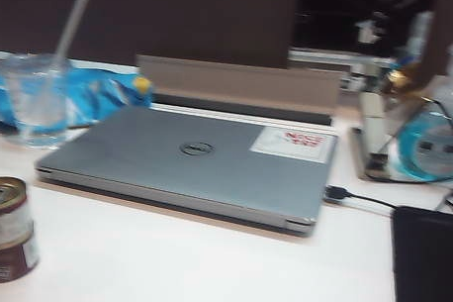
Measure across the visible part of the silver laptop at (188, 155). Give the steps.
Physical size: about 31.4 cm
Edge pixels: (85, 133), (326, 185)
Apparent size = sqrt((326 - 85)^2 + (185 - 133)^2) = 247 px
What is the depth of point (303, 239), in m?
0.436
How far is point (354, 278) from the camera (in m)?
0.388
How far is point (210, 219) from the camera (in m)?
0.462
